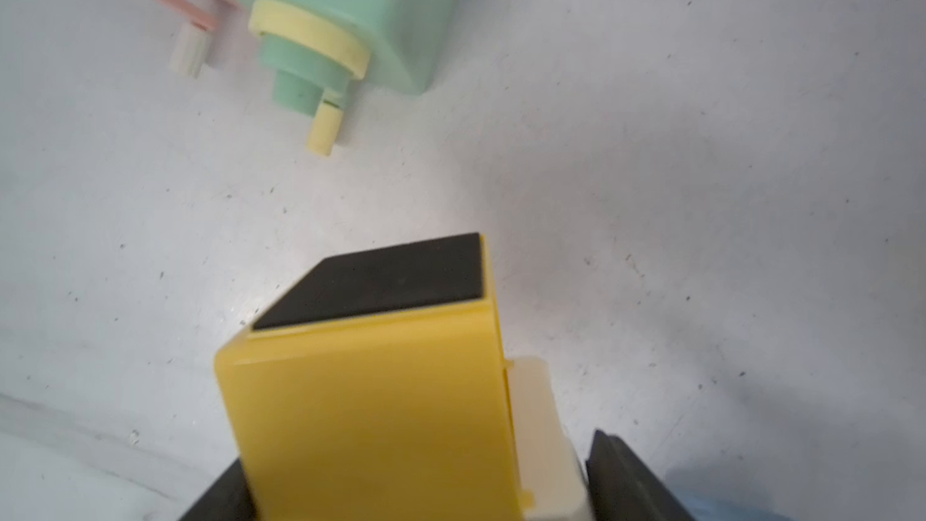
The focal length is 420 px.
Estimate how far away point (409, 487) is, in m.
0.068
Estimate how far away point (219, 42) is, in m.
0.188
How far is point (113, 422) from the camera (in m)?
0.204
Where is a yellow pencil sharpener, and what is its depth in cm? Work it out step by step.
Location: (372, 419)
Edge pixels: (241, 458), (511, 412)
Apparent size = √((511 − 241)² + (458 − 412)²) = 274 px
Real size ≈ 4.5 cm
Depth = focal length × real size ÷ apparent size = 420 × 4.5 ÷ 274 = 6.9 cm
